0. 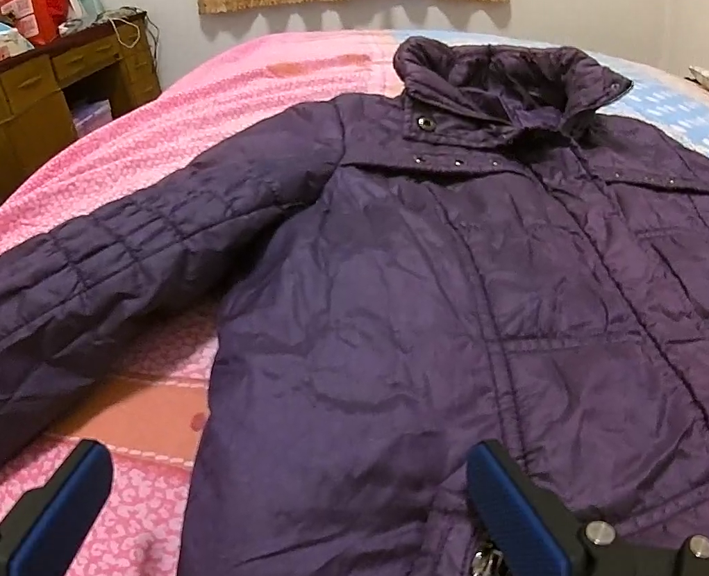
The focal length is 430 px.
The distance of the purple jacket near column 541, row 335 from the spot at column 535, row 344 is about 0.2 inches.
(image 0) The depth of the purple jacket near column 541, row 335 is 5.9 inches.
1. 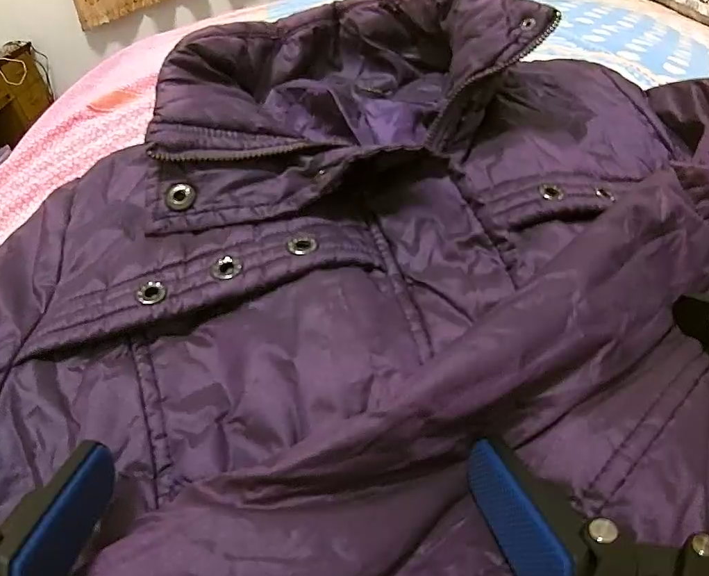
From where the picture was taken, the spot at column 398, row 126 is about 7.6 inches away.
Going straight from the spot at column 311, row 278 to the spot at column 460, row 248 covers 2.0 inches.
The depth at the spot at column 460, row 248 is 5.5 inches.
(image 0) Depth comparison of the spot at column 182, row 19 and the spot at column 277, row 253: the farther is the spot at column 182, row 19.
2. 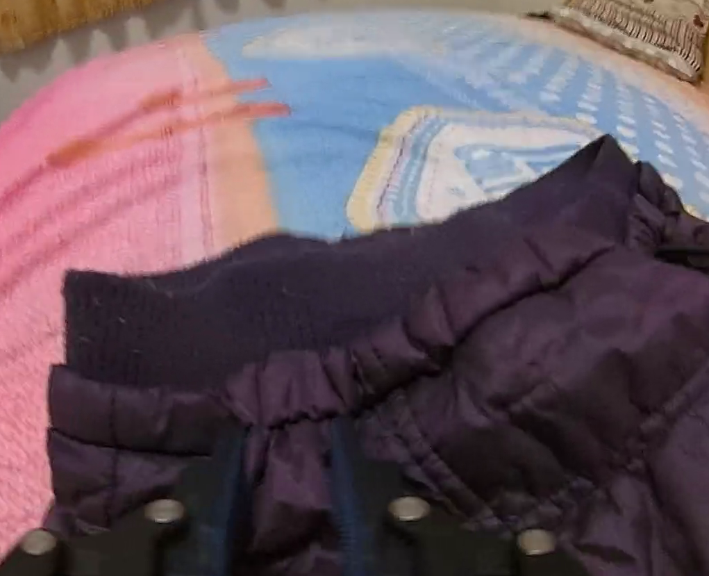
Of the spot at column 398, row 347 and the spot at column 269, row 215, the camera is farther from the spot at column 269, row 215.
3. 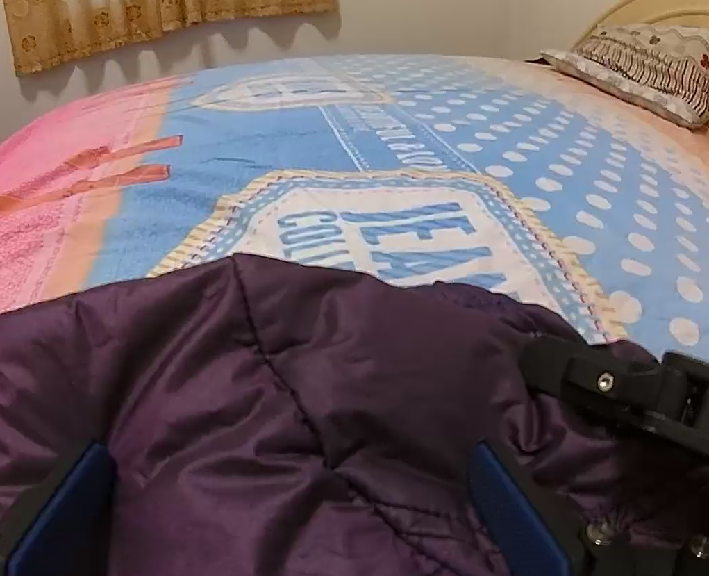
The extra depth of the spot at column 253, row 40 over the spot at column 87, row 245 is 49.6 inches.
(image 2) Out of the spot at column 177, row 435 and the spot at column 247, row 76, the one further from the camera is the spot at column 247, row 76.
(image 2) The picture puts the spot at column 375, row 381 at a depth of 5.2 inches.
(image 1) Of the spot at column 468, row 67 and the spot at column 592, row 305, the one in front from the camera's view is the spot at column 592, row 305.
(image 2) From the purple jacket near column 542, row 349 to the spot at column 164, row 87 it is 23.4 inches.
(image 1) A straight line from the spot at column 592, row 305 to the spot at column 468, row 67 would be 5.1 inches long.
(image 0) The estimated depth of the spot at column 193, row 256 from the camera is 6.6 inches.
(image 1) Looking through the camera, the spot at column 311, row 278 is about 5.6 inches away.
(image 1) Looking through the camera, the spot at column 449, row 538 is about 3.5 inches away.
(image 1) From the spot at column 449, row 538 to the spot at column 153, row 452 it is 3.2 inches.
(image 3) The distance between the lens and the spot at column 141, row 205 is 14.9 inches.
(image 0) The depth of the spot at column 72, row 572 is 3.9 inches.
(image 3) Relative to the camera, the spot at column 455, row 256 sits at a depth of 12.2 inches.
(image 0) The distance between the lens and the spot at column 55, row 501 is 2.6 inches.
